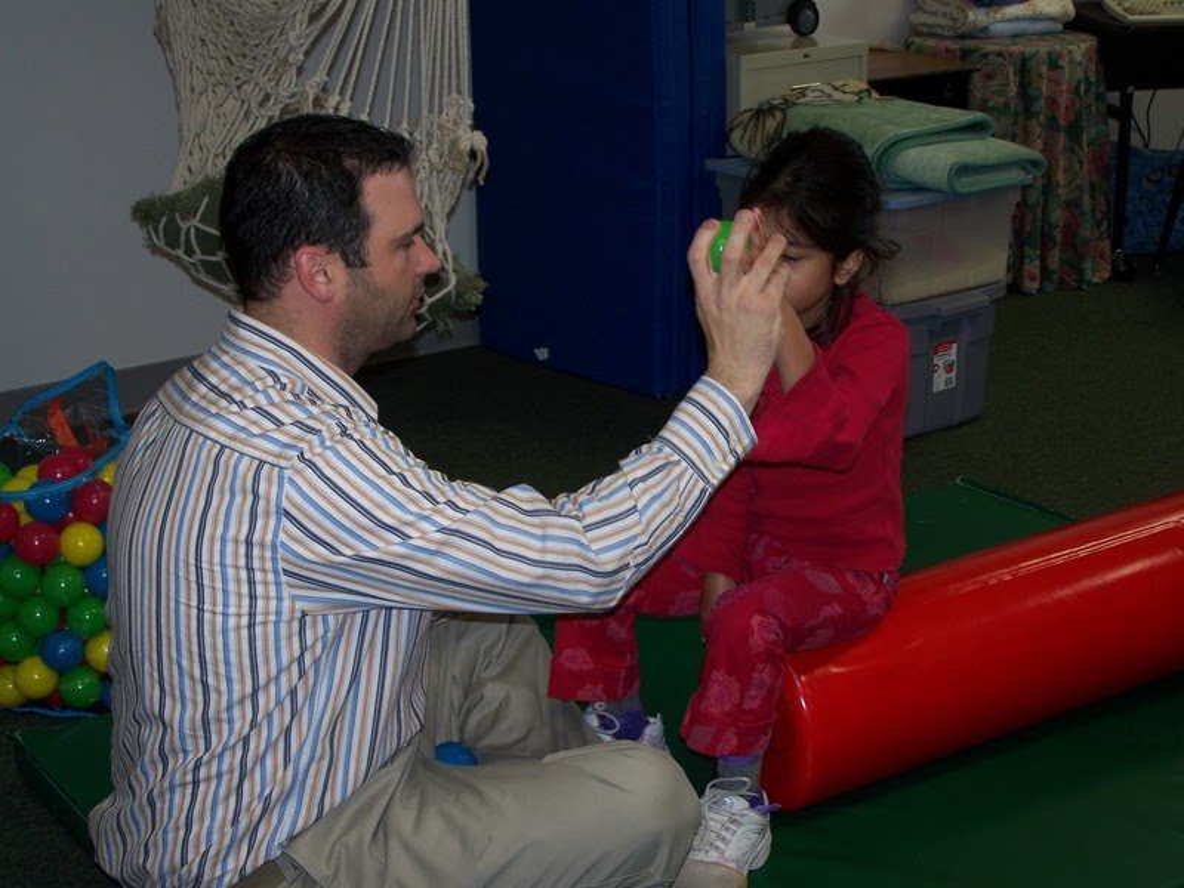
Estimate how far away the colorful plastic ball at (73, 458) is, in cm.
229.3
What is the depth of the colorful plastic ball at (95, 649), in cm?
222.7
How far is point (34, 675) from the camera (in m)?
2.232
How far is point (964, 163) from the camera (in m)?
3.137
